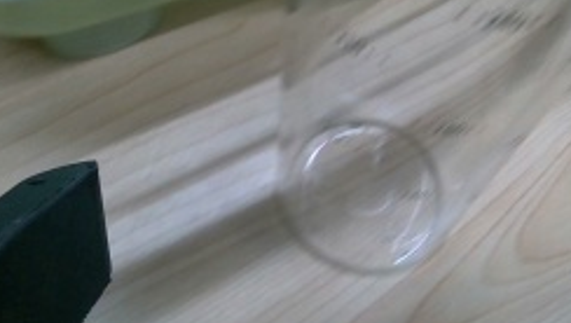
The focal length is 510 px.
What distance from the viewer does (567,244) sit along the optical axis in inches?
9.45

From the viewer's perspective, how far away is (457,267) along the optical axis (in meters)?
0.209

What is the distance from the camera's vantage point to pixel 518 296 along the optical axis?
20.9 cm

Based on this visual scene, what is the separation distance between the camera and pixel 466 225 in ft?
0.742

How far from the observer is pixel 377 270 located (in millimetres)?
196

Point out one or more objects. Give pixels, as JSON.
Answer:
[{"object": "bottle", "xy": [382, 153]}]

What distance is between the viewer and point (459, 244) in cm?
21.8

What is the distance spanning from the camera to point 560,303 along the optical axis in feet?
0.701
